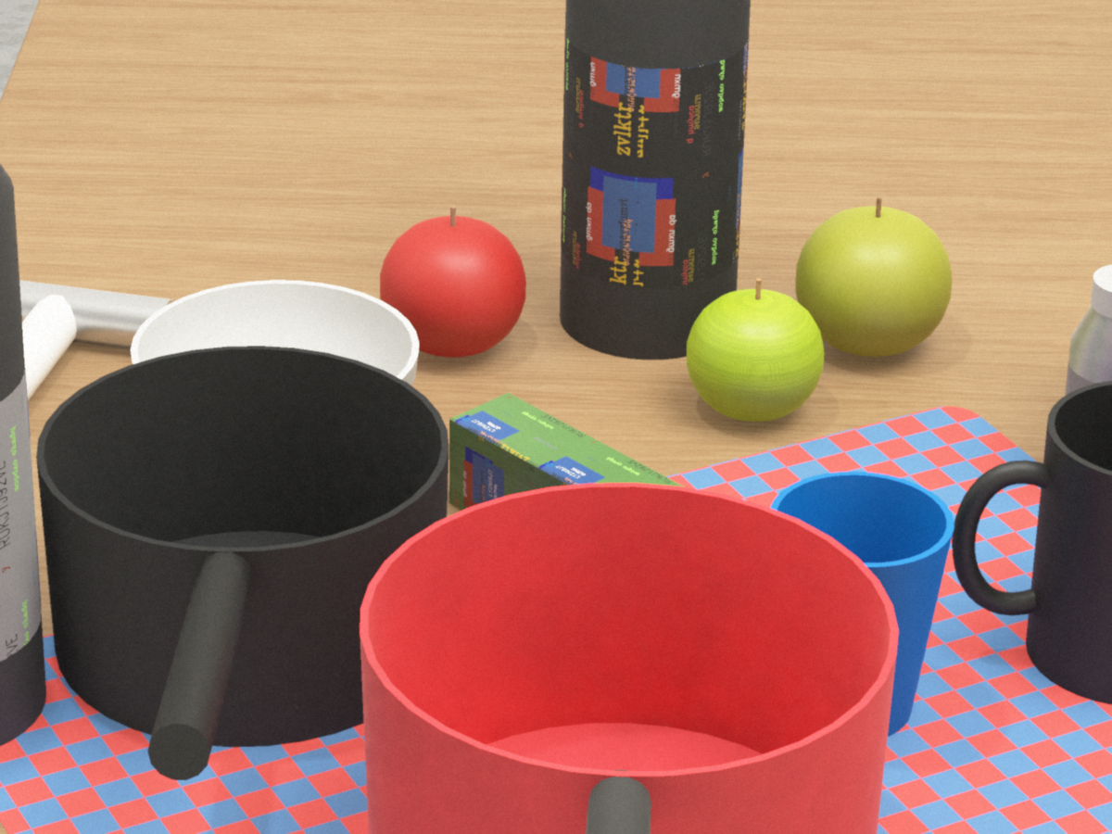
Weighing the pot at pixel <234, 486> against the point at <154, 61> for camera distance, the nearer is the pot at pixel <234, 486>.
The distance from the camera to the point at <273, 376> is one hundred fifty-four centimetres.
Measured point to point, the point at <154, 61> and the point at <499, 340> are forty-one centimetres apart.
